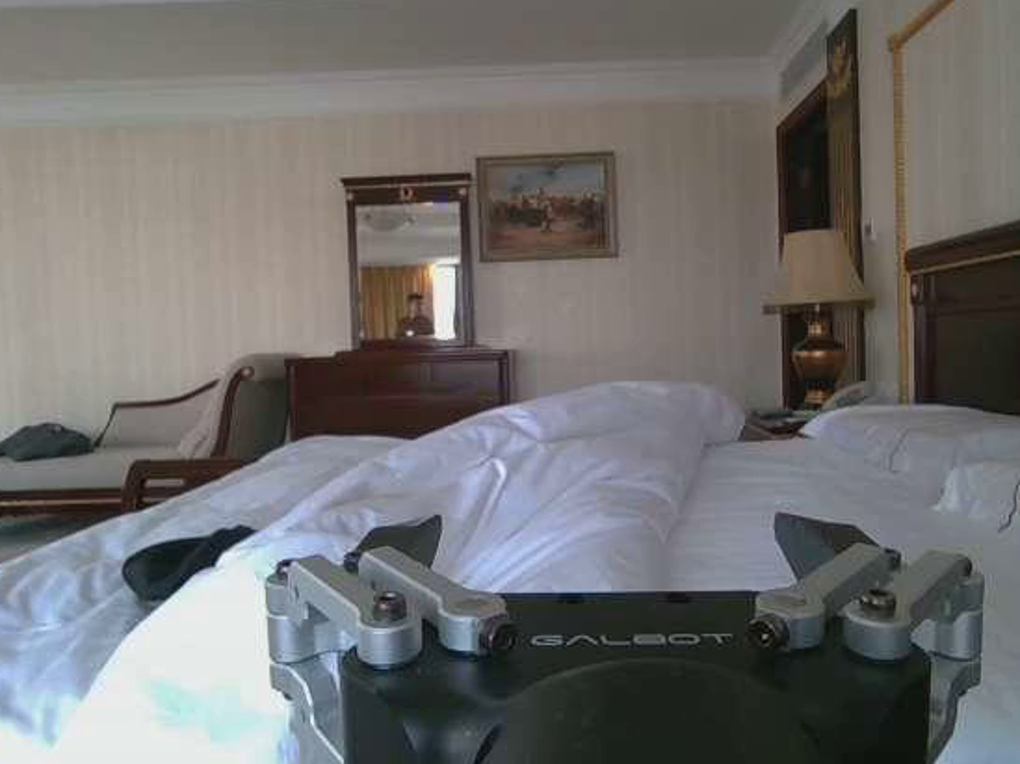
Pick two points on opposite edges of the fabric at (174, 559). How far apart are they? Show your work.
True span ≈ 12.5 cm
Endpoints: (132, 588), (222, 528)
Span in the image = √((222 − 132)² + (588 − 528)²) = 108 px
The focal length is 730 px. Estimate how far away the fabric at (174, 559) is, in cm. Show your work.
Distance = focal length × true span / span in the image = 730 × 12.5 / 108 = 84.5 cm
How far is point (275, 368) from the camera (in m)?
3.710
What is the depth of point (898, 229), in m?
2.682
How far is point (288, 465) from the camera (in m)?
1.866
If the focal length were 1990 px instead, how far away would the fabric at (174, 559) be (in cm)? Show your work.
Distance = focal length × true span / span in the image = 1990 × 12.5 / 108 = 230.3 cm
